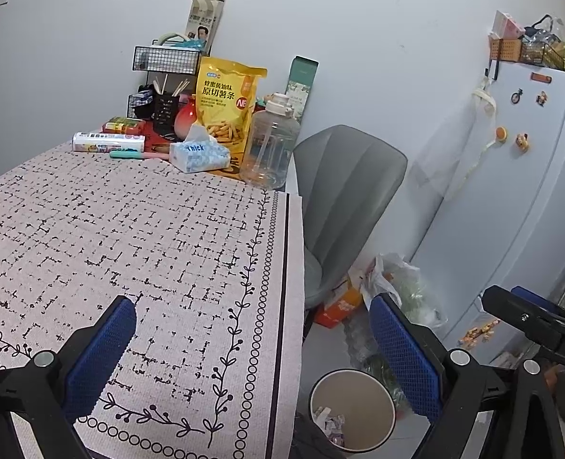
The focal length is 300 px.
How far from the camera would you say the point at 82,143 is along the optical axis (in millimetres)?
602

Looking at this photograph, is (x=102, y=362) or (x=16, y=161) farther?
(x=16, y=161)

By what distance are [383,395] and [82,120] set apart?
1603 millimetres

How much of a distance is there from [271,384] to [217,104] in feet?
2.47

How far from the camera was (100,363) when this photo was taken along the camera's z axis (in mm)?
75

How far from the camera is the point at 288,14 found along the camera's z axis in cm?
88.4

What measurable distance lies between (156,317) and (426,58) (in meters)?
1.24

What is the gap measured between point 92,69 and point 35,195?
36.29 inches

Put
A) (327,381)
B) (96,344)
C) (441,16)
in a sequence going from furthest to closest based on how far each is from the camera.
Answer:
(441,16)
(327,381)
(96,344)

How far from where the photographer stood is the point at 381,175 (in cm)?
84.6

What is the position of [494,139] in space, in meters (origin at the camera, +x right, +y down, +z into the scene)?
(0.813, -0.321, 0.858)

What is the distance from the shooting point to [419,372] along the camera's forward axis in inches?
3.03

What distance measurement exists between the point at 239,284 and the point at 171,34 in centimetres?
96.7

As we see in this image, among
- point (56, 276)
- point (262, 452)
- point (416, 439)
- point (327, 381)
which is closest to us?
point (262, 452)

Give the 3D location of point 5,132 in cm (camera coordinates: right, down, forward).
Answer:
(-162.7, -56.1, 108.1)

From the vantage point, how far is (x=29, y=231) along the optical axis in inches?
13.58

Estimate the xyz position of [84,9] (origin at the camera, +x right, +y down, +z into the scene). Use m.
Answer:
(-0.861, -0.991, 0.810)

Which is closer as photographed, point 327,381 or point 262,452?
point 262,452

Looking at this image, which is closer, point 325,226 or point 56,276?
point 56,276

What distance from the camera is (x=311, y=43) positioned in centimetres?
94.3

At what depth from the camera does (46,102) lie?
1.02 m

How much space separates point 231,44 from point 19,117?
127.2 cm

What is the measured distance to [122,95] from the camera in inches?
40.95
